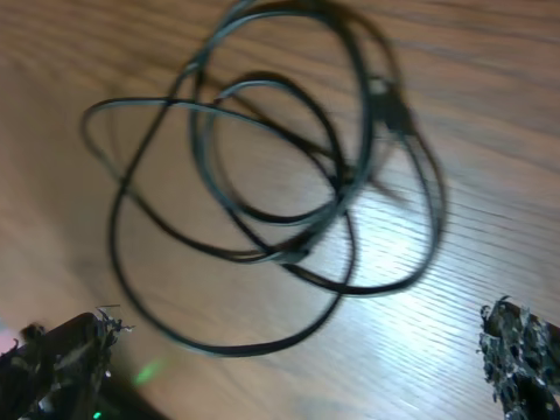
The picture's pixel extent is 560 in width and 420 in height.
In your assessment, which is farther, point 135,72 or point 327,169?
point 135,72

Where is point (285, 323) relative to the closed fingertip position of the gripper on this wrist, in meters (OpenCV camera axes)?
(0.003, 0.052, 0.192)

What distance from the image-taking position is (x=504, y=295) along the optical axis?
0.195 meters

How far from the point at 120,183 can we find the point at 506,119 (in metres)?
0.294

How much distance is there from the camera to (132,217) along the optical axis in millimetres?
342

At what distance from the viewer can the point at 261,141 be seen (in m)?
0.240

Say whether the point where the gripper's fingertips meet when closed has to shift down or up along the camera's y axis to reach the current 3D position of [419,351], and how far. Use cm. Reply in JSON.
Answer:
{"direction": "down", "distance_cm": 5.4}

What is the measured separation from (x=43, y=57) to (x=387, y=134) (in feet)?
1.005

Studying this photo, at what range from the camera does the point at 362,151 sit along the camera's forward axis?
205mm

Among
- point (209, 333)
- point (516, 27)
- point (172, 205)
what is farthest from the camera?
point (209, 333)

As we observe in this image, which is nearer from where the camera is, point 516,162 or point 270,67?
point 516,162

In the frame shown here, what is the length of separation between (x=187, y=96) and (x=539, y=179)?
212 mm

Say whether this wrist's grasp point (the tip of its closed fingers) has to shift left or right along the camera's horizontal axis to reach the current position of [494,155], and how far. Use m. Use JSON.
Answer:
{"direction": "right", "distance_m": 0.099}

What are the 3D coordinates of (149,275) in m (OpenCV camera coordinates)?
(-0.123, 0.062, 0.360)

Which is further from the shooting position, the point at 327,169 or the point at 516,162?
the point at 327,169

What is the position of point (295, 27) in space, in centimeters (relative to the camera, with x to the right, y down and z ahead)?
(0.8, -9.8, 20.2)

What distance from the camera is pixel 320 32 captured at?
196 mm

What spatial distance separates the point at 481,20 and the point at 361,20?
2.13 inches

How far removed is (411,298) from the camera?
224 millimetres

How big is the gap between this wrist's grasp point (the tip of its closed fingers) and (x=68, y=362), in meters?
0.048

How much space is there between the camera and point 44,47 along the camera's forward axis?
0.321m

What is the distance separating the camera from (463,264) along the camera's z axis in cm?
20.0

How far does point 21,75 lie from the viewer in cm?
35.4

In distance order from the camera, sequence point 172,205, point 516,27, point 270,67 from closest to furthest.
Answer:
point 516,27 → point 270,67 → point 172,205

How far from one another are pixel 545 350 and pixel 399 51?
0.150 m

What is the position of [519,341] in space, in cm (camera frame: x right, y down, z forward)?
(5.1, 2.8, 7.9)

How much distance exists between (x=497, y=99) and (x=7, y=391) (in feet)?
0.633
